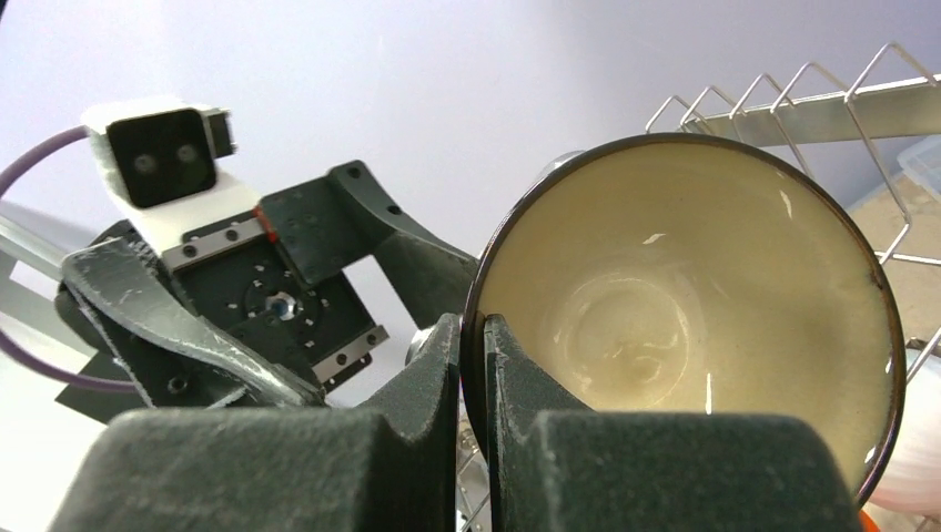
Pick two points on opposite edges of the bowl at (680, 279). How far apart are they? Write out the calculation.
Physical size: about 13.1 cm
Opposite edges: (479, 269), (902, 339)
Size in the image = sqrt((902 - 479)^2 + (339 - 269)^2) = 429 px
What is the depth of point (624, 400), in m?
0.168
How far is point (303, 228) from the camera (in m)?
0.241
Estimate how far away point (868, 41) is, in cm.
54.9
